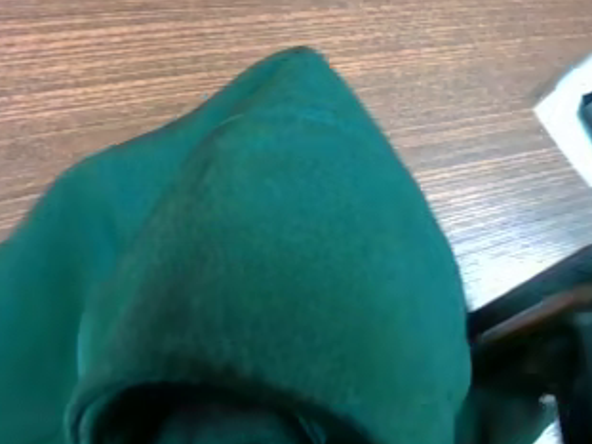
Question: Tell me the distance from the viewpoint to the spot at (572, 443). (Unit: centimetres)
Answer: 14.6 cm.

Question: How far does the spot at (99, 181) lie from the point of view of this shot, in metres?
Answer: 0.243 m.

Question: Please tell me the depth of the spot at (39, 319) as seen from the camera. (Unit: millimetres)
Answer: 220 mm.

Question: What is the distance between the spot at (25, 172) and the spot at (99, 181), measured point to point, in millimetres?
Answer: 27 mm.

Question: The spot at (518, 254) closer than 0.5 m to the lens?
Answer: Yes.

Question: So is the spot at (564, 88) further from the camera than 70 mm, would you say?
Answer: Yes.

